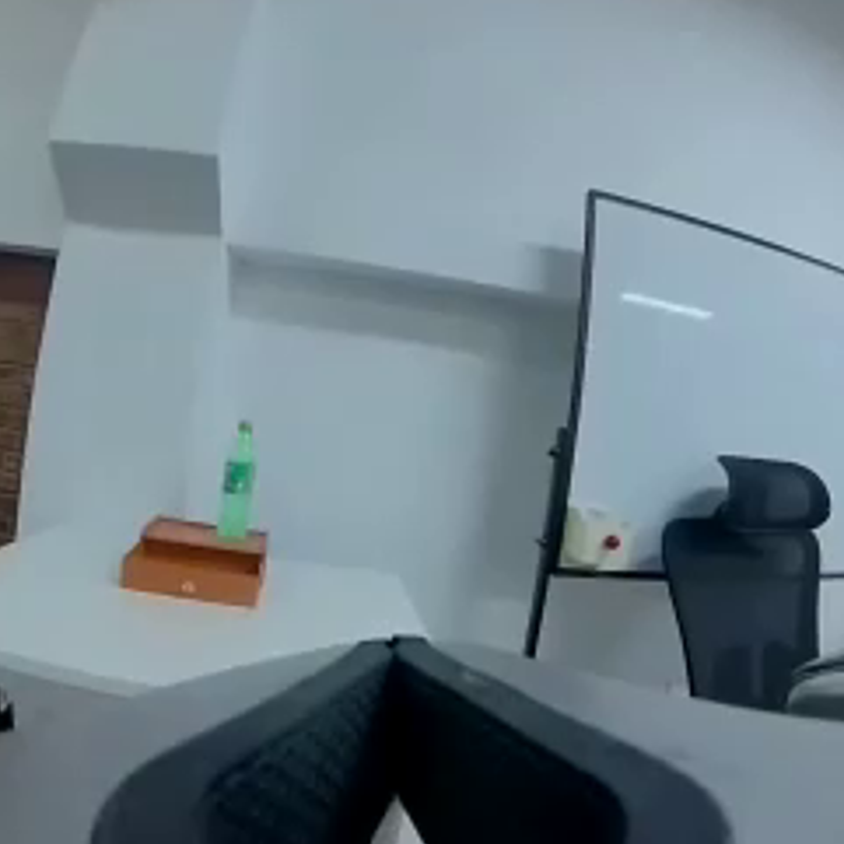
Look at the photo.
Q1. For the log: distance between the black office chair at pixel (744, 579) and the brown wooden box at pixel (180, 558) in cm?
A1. Roughly 122 centimeters.

